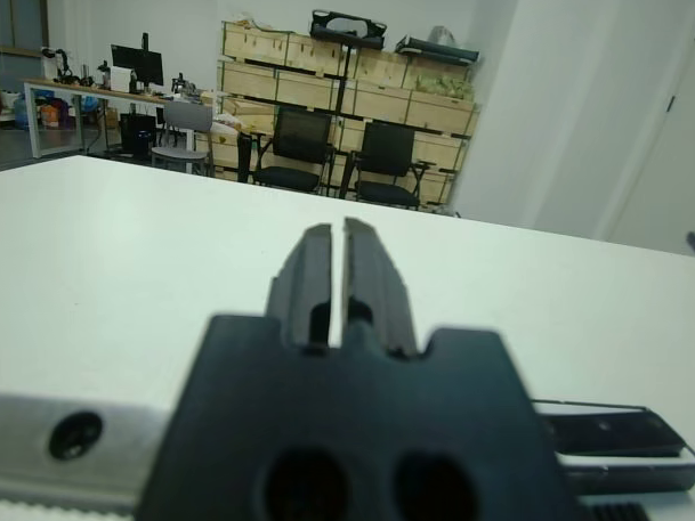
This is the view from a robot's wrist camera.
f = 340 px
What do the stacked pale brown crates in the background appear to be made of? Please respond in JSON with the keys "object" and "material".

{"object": "stacked crates", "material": "wood"}

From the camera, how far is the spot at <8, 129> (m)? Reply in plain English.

Looking through the camera, the spot at <8, 129> is about 3.50 m away.

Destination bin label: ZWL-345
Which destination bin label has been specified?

The specified destination bin label is ZWL-345.

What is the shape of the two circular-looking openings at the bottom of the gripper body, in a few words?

Round holes.

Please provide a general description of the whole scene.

The view looks past a dark two-jawed gripper across a broad white surface in an indoor room. In the background there are several chairs, a stack of pale brown crates against the wall, and a desk with a monitor on the left. A dark object with light edges lies to the right of the gripper.

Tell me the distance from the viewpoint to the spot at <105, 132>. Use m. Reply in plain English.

The range from the camera to the spot at <105, 132> is 3.46 m.

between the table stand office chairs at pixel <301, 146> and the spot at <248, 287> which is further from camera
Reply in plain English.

Given the table stand office chairs at pixel <301, 146> and the spot at <248, 287>, the farther one from the lens is the table stand office chairs at pixel <301, 146>.

